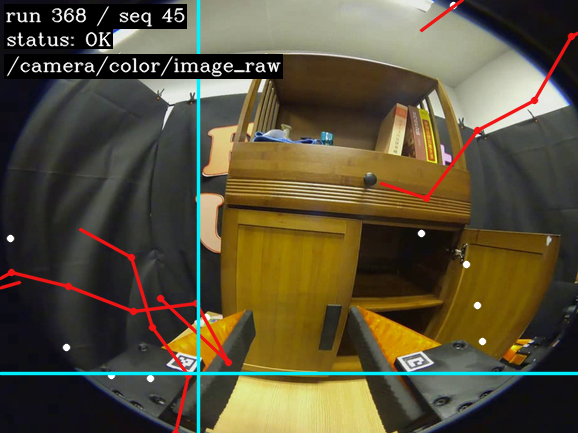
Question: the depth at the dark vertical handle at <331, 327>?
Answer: 381 millimetres, roughly.

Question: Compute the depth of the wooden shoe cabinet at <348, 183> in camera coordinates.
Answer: The camera is 375 millimetres from the wooden shoe cabinet at <348, 183>.

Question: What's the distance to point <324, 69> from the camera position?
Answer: That's 528 millimetres.

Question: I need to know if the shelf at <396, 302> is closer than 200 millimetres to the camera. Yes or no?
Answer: No.

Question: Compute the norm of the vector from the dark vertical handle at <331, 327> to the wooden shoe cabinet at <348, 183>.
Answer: I get 356 millimetres.

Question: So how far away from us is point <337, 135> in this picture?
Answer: Approximately 734 millimetres.

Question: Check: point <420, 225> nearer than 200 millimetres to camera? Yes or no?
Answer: No.

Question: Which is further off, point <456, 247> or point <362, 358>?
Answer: That's point <456, 247>.

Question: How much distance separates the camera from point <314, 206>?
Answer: Estimated at 379 millimetres.

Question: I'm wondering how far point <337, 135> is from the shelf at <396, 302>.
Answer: ~697 millimetres

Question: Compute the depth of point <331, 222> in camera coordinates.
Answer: Around 385 millimetres.

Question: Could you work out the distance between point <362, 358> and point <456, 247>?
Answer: Around 466 millimetres.

